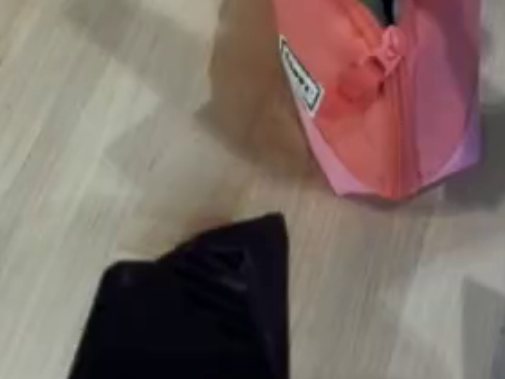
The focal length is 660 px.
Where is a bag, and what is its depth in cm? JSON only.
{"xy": [385, 76], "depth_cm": 25.6}
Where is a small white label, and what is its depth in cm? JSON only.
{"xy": [309, 89], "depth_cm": 30.4}
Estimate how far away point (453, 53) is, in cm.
28.3
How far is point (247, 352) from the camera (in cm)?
11.5
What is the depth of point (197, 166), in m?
0.326
